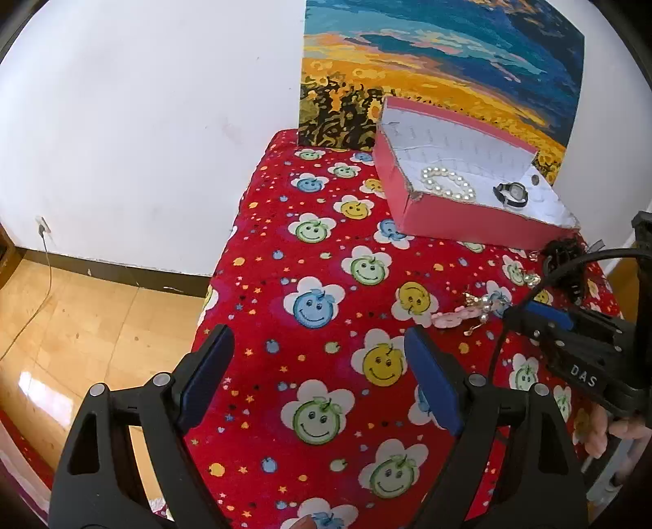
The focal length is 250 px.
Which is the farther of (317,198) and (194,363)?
(317,198)

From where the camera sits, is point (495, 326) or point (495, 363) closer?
point (495, 363)

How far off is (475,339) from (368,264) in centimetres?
10.6

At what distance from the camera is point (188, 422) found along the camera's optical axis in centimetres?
6.1

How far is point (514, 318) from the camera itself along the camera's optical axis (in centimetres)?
15.1

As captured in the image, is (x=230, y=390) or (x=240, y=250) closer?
(x=230, y=390)

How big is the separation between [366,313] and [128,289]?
38.58 inches

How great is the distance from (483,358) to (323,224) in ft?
0.58

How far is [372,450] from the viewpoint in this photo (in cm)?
11.0

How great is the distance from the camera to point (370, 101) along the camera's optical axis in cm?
28.9

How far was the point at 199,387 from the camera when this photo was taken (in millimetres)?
76

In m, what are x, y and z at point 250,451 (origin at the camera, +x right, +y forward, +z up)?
(-0.038, 0.106, -0.107)

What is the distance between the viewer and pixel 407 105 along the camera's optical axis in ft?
0.86

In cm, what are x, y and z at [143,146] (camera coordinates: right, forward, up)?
(-35.7, 38.3, 23.3)

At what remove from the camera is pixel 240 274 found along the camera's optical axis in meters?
0.18

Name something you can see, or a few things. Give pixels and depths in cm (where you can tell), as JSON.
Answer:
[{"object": "sunflower-field painting", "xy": [448, 61]}, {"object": "pink clip", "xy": [448, 318], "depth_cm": 16.3}, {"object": "box", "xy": [469, 220], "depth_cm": 20.0}]

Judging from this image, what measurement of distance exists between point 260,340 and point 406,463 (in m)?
0.12

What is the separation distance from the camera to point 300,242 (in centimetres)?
20.8
